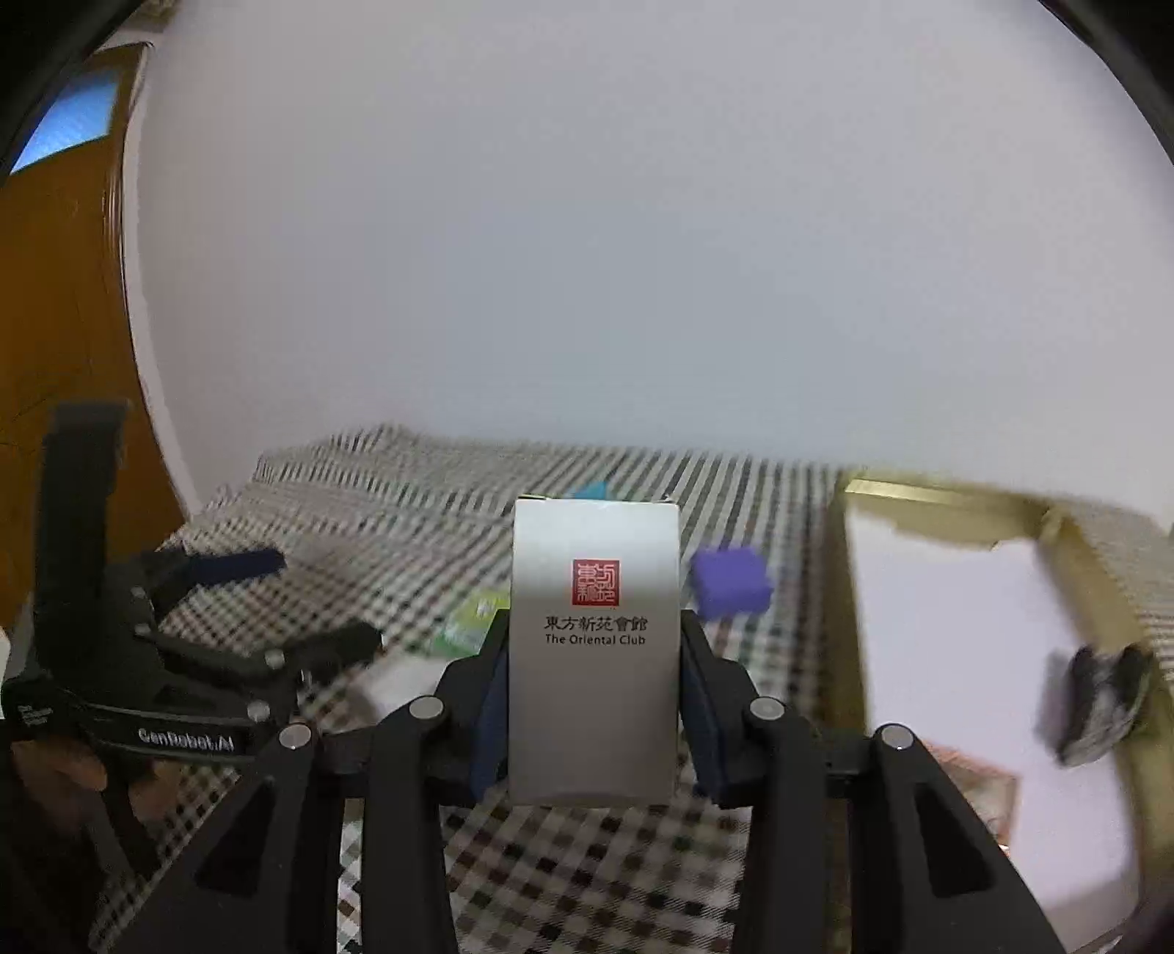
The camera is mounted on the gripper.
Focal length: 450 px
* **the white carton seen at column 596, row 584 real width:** 4 cm
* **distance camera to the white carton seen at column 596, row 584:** 11 cm
